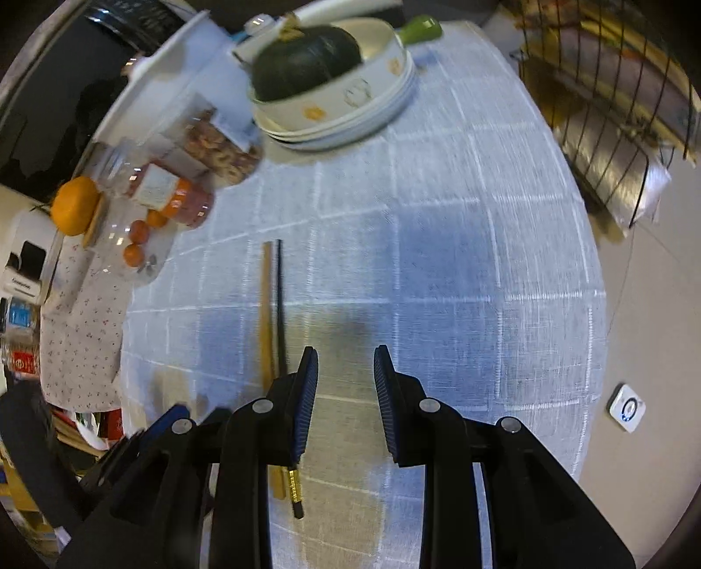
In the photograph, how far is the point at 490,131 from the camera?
17.6 centimetres

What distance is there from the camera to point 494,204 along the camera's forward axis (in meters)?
0.167

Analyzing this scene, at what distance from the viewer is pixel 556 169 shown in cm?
14.8

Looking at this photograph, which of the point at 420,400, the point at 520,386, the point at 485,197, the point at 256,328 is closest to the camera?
the point at 420,400

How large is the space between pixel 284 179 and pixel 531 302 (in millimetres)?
242

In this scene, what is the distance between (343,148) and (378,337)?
0.574ft

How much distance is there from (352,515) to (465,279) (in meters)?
0.199

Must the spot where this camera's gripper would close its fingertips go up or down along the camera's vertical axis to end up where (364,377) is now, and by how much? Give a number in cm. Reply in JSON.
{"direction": "down", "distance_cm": 2.5}

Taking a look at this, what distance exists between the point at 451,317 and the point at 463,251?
0.151ft

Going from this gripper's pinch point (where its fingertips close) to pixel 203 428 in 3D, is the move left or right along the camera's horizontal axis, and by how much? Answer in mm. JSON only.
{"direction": "left", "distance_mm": 45}

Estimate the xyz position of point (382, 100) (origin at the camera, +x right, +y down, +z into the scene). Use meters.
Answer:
(0.030, -0.154, 0.179)

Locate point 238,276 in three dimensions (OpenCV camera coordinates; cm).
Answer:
(-10.5, -1.3, 24.8)

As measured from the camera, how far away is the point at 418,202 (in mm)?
191

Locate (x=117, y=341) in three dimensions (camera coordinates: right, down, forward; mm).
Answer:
(-595, 135, 505)

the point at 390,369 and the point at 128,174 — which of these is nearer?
the point at 390,369

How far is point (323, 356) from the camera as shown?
19.6 cm

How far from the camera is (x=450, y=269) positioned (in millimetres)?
172

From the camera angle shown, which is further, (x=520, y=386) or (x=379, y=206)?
(x=379, y=206)

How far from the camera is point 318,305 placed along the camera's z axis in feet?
0.679

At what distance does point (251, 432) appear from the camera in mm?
65

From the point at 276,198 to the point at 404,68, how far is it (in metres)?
0.175

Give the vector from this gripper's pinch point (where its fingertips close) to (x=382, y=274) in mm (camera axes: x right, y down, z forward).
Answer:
(25, -48, 62)

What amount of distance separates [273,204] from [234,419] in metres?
0.222

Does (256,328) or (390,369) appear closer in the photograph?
(390,369)

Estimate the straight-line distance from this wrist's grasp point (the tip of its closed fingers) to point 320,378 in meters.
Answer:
0.074

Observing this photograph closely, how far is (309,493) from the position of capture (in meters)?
0.174

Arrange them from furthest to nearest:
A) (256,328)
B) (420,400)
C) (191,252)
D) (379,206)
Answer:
(191,252) → (256,328) → (379,206) → (420,400)
